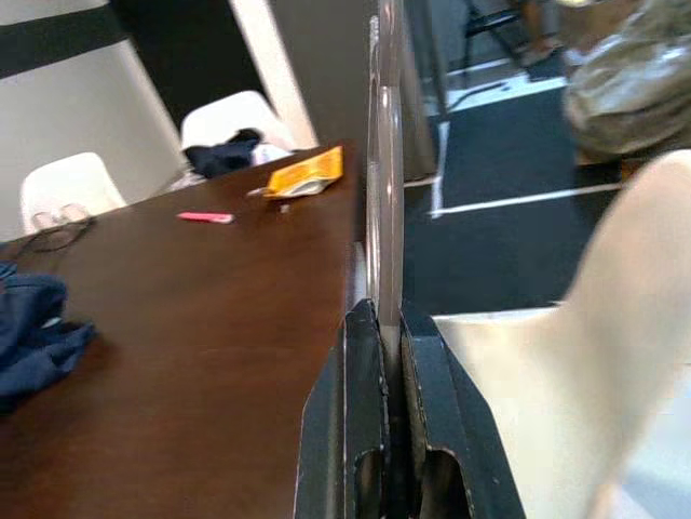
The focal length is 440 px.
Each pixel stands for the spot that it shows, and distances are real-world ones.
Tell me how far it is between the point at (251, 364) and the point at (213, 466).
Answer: about 4 inches
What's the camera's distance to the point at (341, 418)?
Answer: about 3 inches
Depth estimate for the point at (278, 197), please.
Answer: about 26 inches
